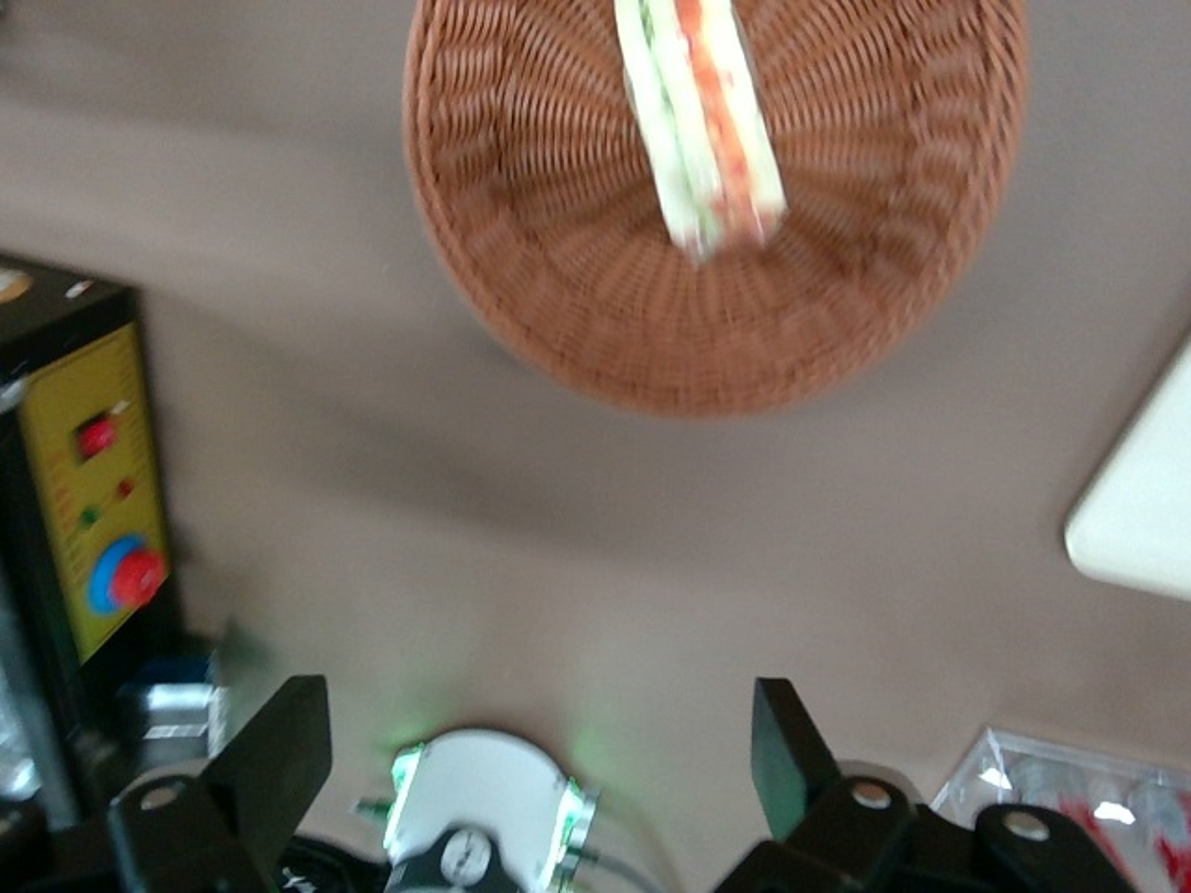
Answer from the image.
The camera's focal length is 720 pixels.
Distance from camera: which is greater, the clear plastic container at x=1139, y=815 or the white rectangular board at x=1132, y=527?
The clear plastic container is further.

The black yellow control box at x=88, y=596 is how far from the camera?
Its depth is about 49.8 cm.

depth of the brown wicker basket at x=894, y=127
37.3 cm.

